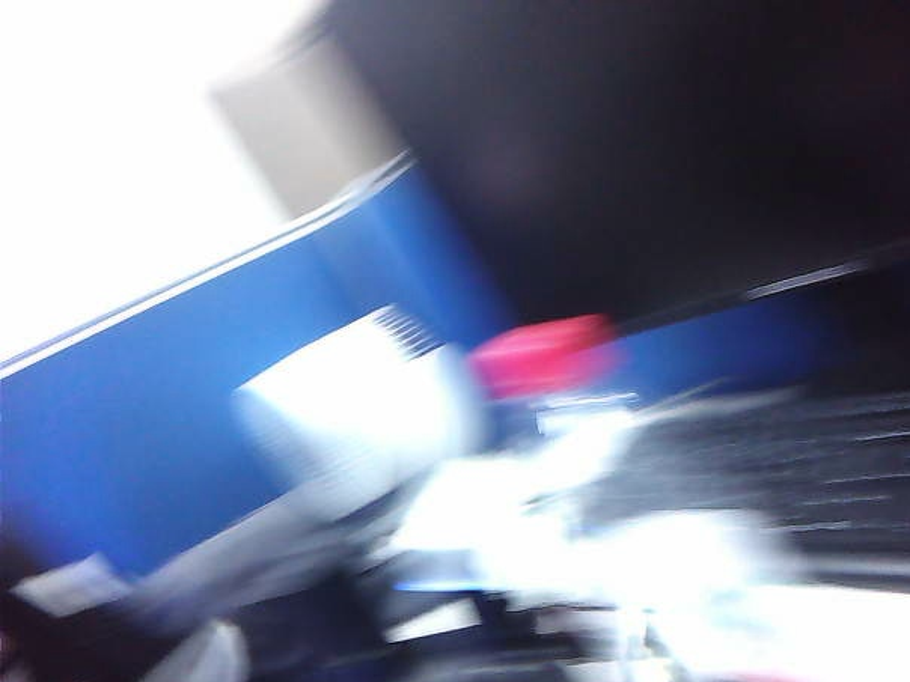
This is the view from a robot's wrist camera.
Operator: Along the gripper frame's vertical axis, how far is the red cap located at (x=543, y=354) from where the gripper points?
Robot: It's 3.7 centimeters down in the gripper's frame.
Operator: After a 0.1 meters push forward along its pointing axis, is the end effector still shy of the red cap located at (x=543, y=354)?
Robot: yes
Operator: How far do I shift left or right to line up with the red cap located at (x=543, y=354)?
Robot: 2.4 centimeters right, roughly.
